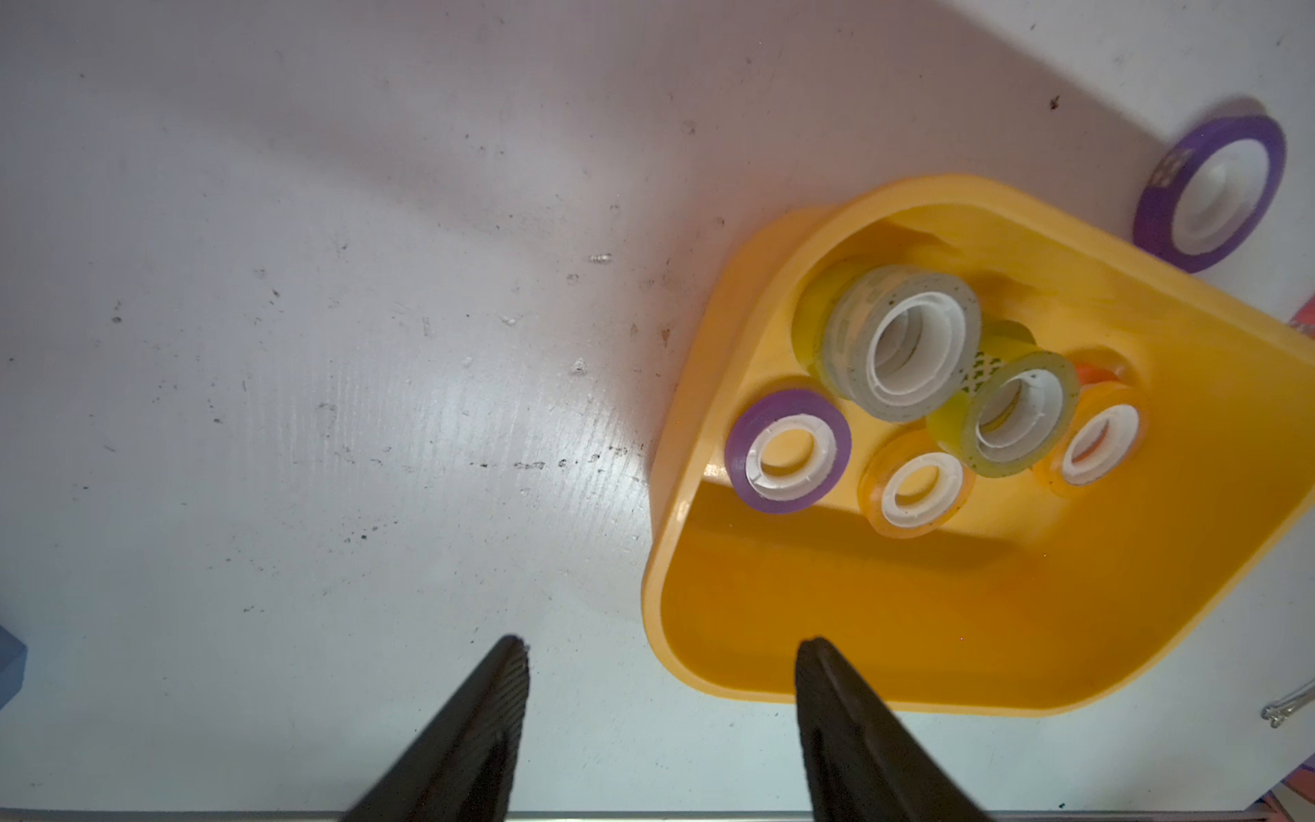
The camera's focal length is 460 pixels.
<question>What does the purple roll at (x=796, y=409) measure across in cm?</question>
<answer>approx. 5.3 centimeters</answer>
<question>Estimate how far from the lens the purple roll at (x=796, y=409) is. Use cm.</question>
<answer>approx. 18.5 centimeters</answer>
